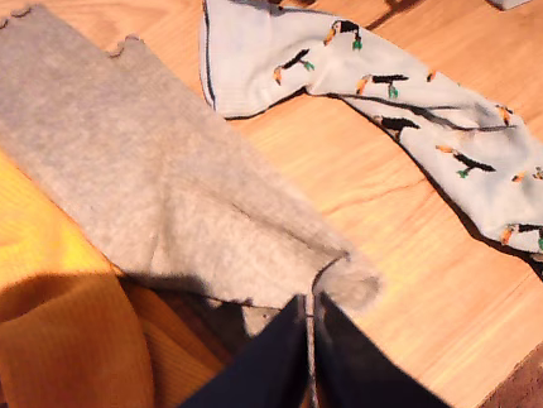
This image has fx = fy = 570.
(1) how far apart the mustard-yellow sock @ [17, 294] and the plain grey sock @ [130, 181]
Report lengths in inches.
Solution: about 2.5 in
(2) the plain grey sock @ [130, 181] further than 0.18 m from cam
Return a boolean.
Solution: true
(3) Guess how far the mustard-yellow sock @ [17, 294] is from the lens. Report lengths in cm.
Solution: about 23.3 cm
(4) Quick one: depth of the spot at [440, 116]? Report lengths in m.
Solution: about 0.315 m
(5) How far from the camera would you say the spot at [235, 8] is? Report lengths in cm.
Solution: about 32.5 cm
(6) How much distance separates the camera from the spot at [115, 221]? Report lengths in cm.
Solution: about 24.4 cm
